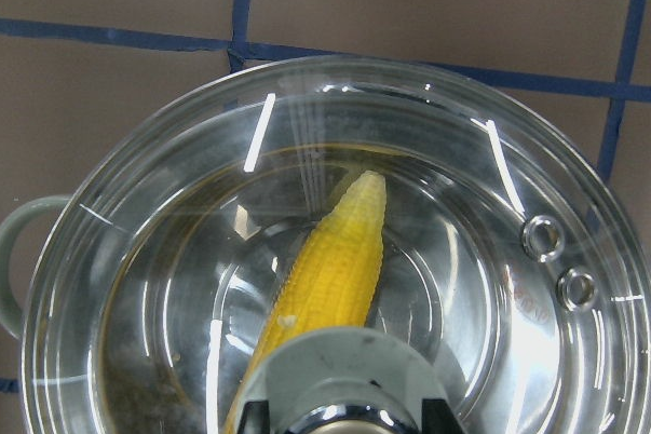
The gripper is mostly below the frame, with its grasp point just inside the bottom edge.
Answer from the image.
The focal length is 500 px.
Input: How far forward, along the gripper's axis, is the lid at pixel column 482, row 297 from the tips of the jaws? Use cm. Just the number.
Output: 12.1
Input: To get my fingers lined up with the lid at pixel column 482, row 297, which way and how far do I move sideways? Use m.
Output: right by 0.084
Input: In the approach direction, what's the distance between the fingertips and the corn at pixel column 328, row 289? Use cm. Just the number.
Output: 8.6
